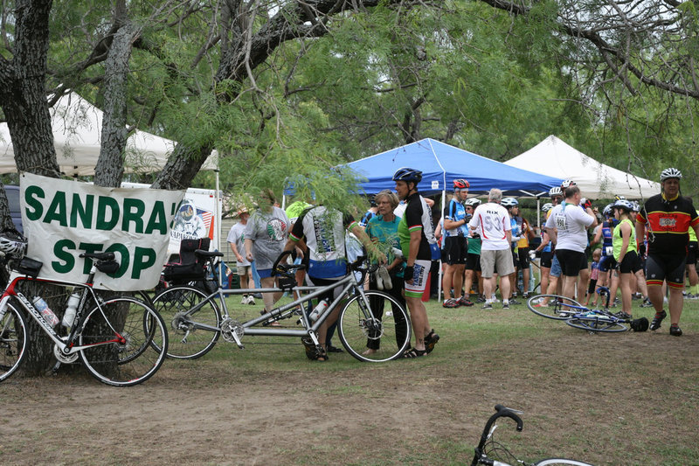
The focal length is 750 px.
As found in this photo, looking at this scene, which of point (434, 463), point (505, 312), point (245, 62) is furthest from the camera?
point (505, 312)

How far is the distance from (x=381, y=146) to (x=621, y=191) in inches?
242

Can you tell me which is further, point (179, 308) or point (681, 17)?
point (179, 308)

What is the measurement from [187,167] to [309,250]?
173cm

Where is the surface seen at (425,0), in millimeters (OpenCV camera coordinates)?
(655, -1993, 6449)

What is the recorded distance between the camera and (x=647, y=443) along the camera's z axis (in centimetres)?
503

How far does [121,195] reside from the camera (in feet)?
21.9

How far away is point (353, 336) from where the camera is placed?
25.8 feet

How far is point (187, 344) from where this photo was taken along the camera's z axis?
8109 millimetres

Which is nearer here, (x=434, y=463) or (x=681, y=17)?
(x=434, y=463)

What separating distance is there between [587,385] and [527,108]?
2.50m

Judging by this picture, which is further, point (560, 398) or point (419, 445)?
point (560, 398)

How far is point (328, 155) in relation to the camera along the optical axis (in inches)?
214

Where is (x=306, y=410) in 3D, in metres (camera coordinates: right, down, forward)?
(-0.32, 1.31, 5.57)

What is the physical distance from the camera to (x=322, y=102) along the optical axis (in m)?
6.91

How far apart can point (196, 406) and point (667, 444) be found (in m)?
3.40

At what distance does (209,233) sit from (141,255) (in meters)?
9.70

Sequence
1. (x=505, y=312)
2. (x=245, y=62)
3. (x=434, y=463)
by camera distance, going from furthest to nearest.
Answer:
1. (x=505, y=312)
2. (x=245, y=62)
3. (x=434, y=463)

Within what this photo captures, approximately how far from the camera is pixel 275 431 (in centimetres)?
498

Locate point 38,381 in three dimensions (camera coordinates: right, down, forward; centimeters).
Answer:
(-272, 130, 657)

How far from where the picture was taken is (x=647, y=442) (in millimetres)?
5047

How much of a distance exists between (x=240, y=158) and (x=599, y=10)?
3.55 m

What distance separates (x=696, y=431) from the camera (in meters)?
5.36
